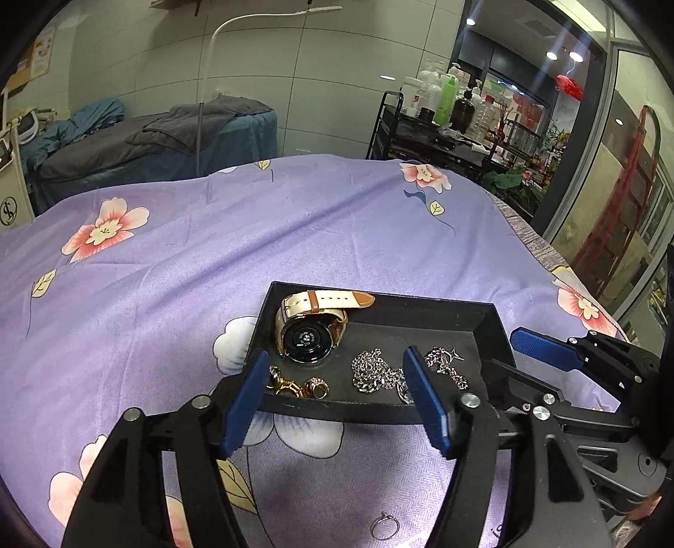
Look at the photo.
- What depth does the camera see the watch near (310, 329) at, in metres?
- 0.208 m.
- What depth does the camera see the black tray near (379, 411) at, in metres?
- 0.146 m.
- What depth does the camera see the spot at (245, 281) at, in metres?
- 0.250 m.
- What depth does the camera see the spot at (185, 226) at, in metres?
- 0.272 m.
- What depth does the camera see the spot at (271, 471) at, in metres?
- 0.134 m.
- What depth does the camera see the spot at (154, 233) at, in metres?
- 0.255 m.
